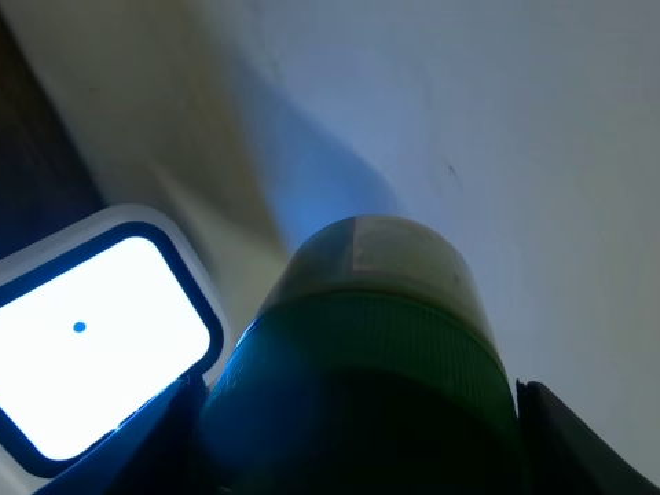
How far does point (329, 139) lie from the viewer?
7.46 inches

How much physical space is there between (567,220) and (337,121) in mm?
97

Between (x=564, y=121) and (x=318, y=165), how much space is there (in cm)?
9.9

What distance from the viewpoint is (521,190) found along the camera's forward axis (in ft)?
0.531

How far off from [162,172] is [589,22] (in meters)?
0.204

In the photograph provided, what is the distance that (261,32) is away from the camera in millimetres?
183

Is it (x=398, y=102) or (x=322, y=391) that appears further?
(x=398, y=102)

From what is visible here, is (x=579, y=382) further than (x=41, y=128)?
No

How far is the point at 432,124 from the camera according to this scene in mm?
167

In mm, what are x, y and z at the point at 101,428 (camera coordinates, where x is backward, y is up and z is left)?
(-181, -72, 91)

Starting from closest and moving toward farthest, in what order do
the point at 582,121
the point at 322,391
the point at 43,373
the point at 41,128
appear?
1. the point at 322,391
2. the point at 582,121
3. the point at 43,373
4. the point at 41,128

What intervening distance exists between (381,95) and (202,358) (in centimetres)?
13.9

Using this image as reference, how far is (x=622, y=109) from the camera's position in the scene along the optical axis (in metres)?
0.137

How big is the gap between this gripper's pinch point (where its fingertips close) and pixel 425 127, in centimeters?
11.4

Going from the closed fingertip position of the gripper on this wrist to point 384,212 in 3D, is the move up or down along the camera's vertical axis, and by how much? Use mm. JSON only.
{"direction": "up", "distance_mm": 50}

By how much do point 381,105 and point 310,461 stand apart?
139 millimetres

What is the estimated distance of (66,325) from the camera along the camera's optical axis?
173mm

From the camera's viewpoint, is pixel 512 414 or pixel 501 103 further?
pixel 501 103

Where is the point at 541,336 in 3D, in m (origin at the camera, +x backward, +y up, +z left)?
(-0.182, -0.037, -0.088)

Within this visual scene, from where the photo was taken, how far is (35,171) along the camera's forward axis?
0.792 ft

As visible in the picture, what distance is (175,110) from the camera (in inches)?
8.69

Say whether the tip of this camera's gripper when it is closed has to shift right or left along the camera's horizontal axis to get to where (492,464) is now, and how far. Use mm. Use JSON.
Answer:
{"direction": "right", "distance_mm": 21}

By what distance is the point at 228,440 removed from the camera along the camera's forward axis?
7.1cm

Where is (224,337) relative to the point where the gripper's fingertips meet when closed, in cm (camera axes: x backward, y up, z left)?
(-12.0, -0.8, 5.4)

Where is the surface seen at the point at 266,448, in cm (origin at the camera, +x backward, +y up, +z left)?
(-6.9, -3.1, 1.0)

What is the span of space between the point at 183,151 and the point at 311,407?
19.2 centimetres

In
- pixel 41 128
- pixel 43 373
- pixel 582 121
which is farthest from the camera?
pixel 41 128
